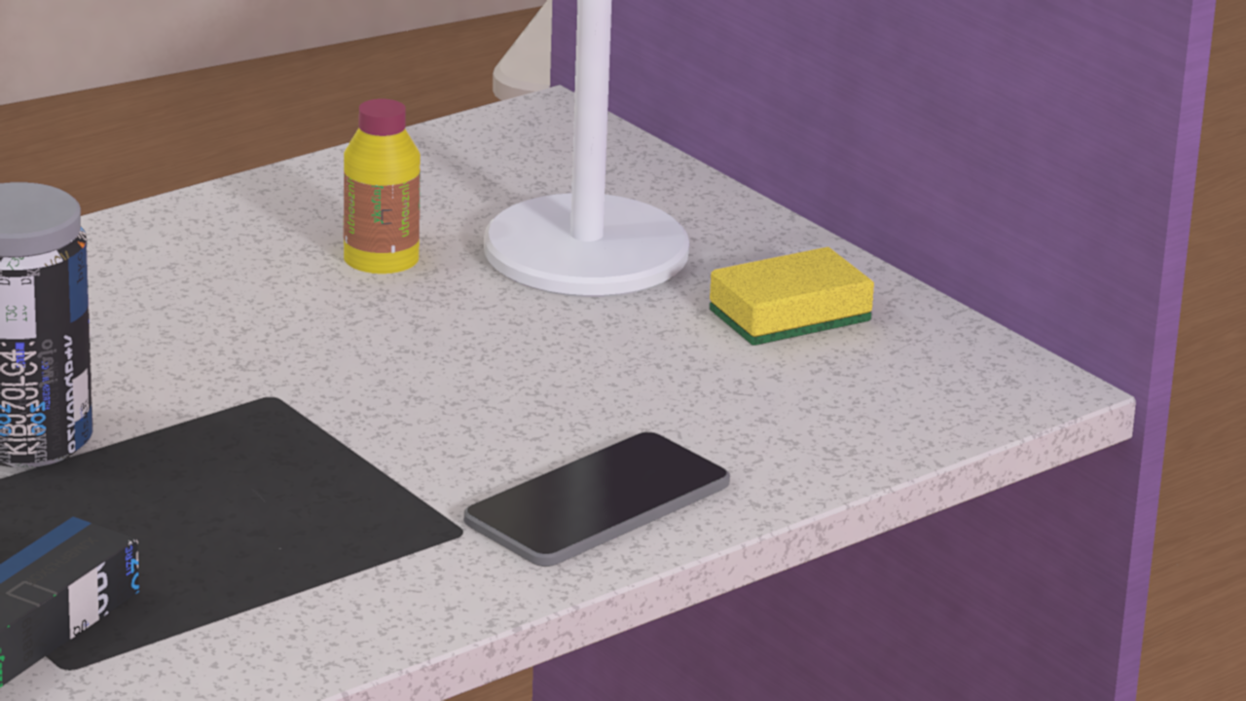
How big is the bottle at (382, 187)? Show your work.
Physical size ≈ 11.3 cm
Endpoints: (382, 99), (382, 273)
Size in the image = 273 - 99 = 174 px
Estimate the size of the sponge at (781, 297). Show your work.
Physical size ≈ 10.3 cm
Endpoints: (711, 312), (871, 279)
Size in the image = sqrt((871 - 711)^2 + (312 - 279)^2) = 163 px
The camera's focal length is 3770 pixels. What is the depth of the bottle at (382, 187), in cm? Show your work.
Distance from the camera = focal length * physical size / size in the image = 3770 * 11.3 / 174 = 244.8 cm
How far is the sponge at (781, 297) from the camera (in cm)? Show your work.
Distance from the camera = focal length * physical size / size in the image = 3770 * 10.3 / 163 = 238.2 cm
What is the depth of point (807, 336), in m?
2.390
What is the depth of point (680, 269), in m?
2.462
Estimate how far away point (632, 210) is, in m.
2.514
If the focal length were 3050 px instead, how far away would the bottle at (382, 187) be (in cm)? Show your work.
Distance from the camera = focal length * physical size / size in the image = 3050 * 11.3 / 174 = 198.1 cm
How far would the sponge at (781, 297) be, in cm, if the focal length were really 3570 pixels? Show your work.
Distance from the camera = focal length * physical size / size in the image = 3570 * 10.3 / 163 = 225.6 cm
